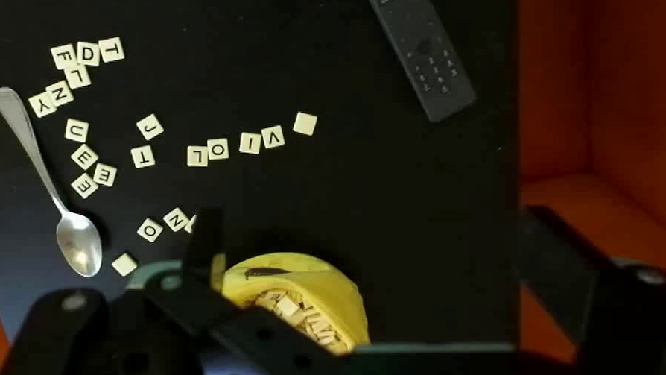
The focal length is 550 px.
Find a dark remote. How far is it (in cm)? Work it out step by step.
Pixel: (412, 21)
Edge pixels: (386, 34), (435, 9)
Span in the image = sqrt((435 - 386)**2 + (34 - 9)**2) = 55 px
Actual span ~ 4.5 cm
Distance = focal length * actual span / span in the image = 550 * 4.5 / 55 = 45.0 cm
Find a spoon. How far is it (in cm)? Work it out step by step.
Pixel: (79, 241)
Edge pixels: (11, 88), (94, 275)
Span in the image = sqrt((94 - 11)**2 + (275 - 88)**2) = 205 px
Actual span ~ 19.2 cm
Distance = focal length * actual span / span in the image = 550 * 19.2 / 205 = 51.5 cm
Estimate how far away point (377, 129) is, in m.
0.513
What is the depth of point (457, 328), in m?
0.594
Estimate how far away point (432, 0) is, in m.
0.472
